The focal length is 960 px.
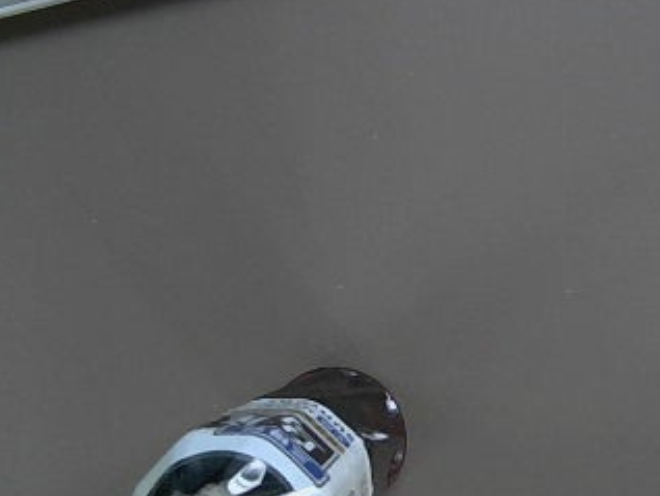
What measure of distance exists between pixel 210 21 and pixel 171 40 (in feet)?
0.07

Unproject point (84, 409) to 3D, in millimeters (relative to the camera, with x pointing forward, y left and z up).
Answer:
(466, 118, -78)

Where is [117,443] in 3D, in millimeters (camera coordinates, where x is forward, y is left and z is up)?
(462, 101, -93)

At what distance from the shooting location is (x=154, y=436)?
45.8 cm

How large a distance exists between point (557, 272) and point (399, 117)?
3.96 inches

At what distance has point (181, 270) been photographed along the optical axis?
45.8 cm

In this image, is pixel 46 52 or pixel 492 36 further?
pixel 46 52

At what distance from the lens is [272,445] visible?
27.3 centimetres

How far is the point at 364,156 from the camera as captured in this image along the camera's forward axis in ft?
1.45

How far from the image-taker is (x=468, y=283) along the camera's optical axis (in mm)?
432

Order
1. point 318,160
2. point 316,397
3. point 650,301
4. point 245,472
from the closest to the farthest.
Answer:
point 245,472 → point 316,397 → point 650,301 → point 318,160

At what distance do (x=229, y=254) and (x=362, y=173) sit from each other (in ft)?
0.24

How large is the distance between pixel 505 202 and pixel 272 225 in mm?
108

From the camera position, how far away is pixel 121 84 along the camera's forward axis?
0.47 meters

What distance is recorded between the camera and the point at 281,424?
29.0 cm

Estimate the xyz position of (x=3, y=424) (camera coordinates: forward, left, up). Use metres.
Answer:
(0.473, 0.159, -0.086)

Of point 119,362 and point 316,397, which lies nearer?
point 316,397

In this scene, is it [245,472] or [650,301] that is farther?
[650,301]

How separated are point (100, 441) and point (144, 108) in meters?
0.16

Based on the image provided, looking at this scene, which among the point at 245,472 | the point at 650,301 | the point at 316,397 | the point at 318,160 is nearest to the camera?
the point at 245,472

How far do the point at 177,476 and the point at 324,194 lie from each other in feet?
0.66

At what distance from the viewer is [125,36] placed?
1.531 feet

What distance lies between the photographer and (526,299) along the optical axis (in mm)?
427
